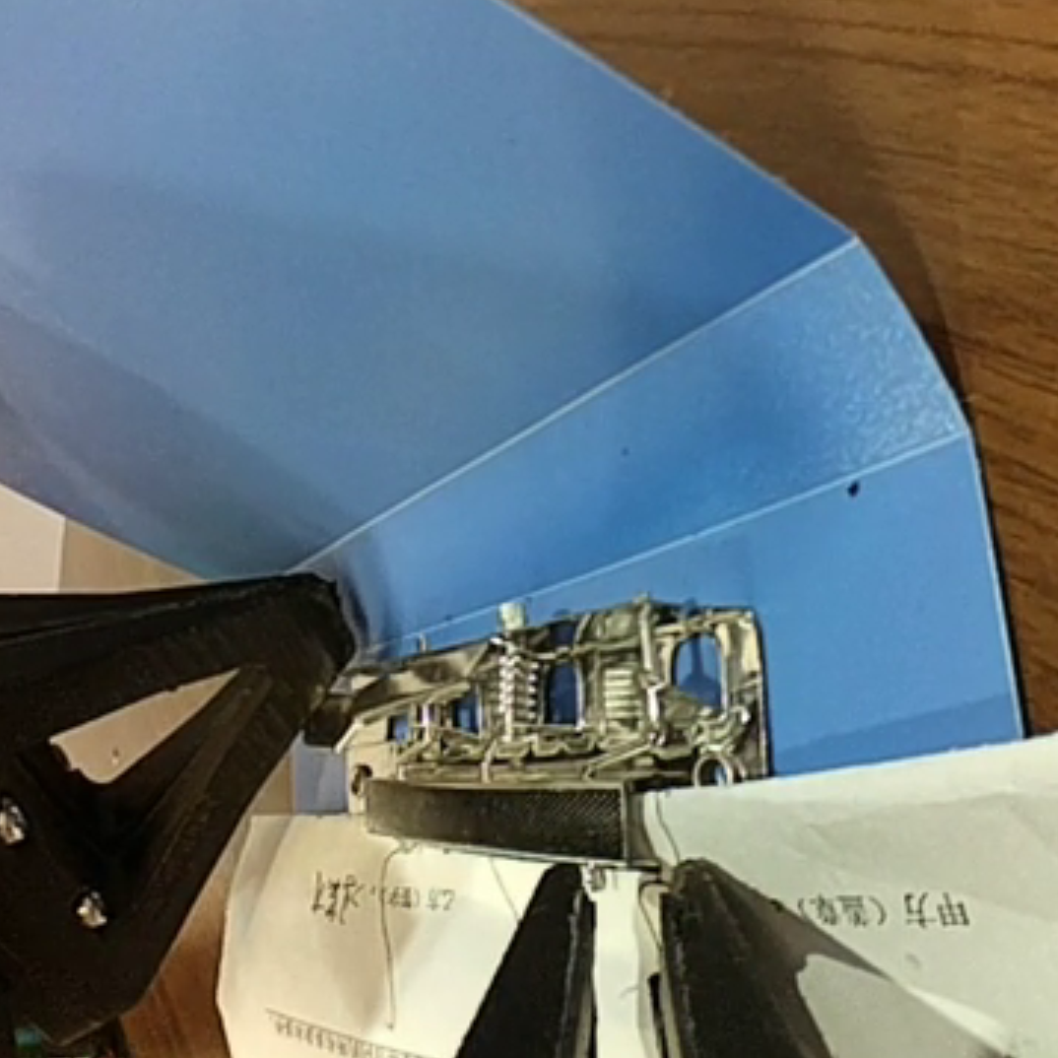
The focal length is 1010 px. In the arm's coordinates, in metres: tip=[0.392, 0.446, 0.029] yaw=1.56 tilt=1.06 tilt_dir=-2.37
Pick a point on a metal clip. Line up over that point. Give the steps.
Metal clip: at (565, 701)
Where the gripper would land: (650, 900)
Offset right in the picture ≈ -0.015 m
Offset up in the picture ≈ 0.021 m
Picture right, in the arm's axes = (cos(yaw), sin(yaw)) = (cos(1.56), sin(1.56)) = (0.011, 1.000)
Picture up, in the arm's axes = (-sin(yaw), cos(yaw)) = (-1.000, 0.011)
Move = offset right × picture right + offset up × picture up = -0.015 × (0.011, 1.000) + 0.021 × (-1.000, 0.011) = (-0.021, -0.015) m
Goal = tip + move = (0.392, 0.446) + (-0.021, -0.015) = (0.371, 0.431) m
Distance to move = √((-0.021)² + (-0.015)²) = 0.026 m
Lined up to begin with (within 0.02 m)? 0.026 ≥ 0.02, so no
